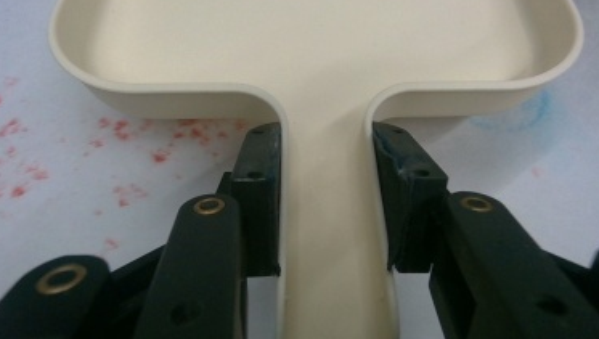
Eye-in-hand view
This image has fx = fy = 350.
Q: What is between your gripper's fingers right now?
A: A cream-coloured handle.
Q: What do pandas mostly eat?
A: Giant pandas mostly eat bamboo.
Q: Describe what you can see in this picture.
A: Two black gripper fingers are on either side of the handle of a cream, dustpan-like object, above a white surface with red specks and a faint blue smudge.
Q: The dustpan handle at (330, 248) and the spot at (39, 240): which is further from the camera?
A: The spot at (39, 240).
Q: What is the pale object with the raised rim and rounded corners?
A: It looks like a plastic dustpan or a similar shallow scoop.
